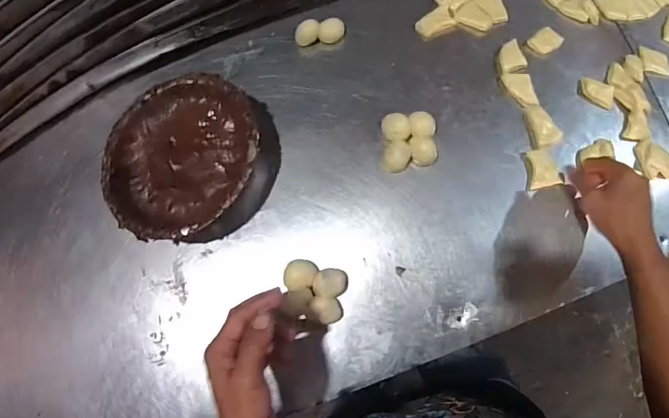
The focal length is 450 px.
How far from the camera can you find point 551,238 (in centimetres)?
46.9

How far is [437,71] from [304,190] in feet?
0.703

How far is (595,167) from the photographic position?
42.8 cm

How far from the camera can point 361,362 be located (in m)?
0.457

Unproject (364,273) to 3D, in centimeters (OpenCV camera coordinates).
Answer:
(3.2, 6.8, 47.5)

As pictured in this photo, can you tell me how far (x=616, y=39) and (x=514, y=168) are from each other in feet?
0.916

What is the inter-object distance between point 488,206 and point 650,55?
1.170 feet

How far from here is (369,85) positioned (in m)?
0.528

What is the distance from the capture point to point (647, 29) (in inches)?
20.78

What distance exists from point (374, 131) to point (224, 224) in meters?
0.198

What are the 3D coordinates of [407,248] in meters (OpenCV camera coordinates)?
(0.079, 0.042, 0.482)

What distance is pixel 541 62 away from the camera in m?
0.515

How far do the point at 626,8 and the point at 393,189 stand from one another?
46.9cm

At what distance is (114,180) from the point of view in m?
0.452

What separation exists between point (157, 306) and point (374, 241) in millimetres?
260

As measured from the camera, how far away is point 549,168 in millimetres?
475

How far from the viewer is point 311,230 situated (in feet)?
1.621

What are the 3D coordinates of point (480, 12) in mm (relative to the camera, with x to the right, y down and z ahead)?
(175, -266, 535)
